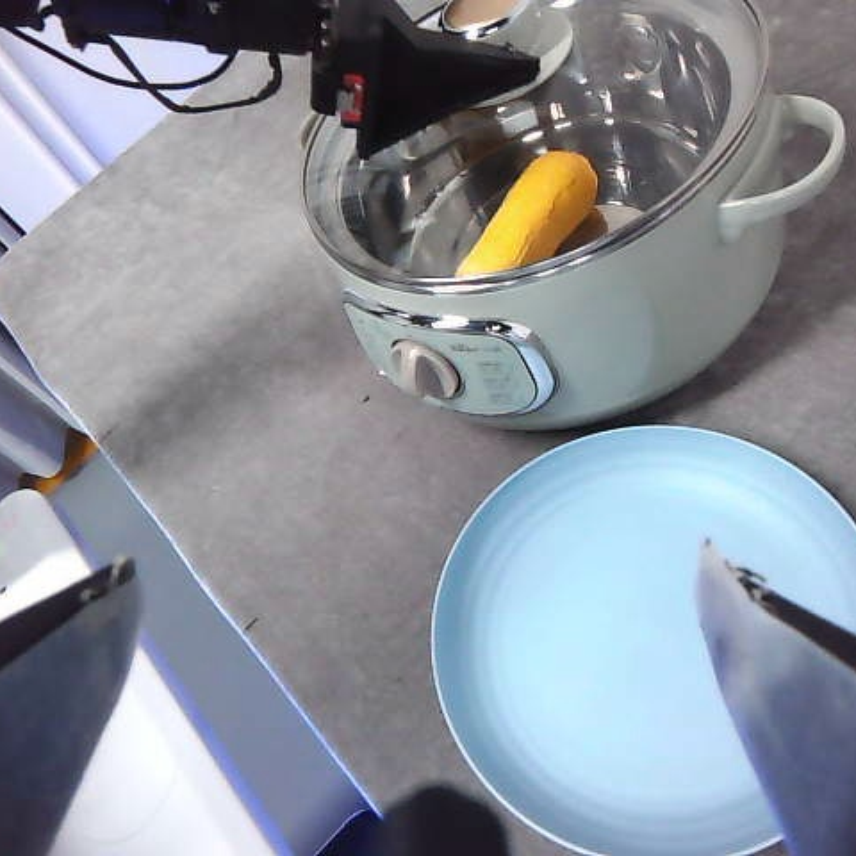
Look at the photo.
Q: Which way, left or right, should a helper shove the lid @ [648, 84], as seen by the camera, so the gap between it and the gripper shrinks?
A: Left.
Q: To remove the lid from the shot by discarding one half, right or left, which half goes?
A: Right.
